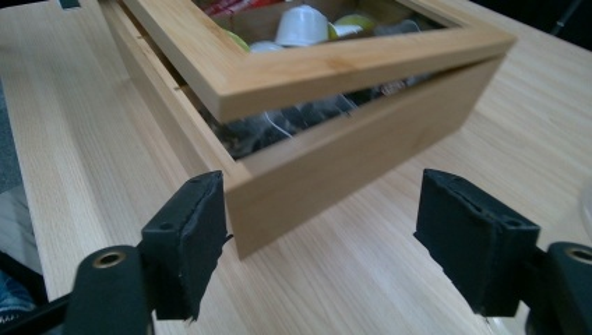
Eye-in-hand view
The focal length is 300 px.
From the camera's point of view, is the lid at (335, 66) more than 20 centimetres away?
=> No
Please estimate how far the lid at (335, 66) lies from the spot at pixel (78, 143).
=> About 21.9 centimetres
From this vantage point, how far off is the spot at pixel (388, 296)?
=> About 17.9 centimetres
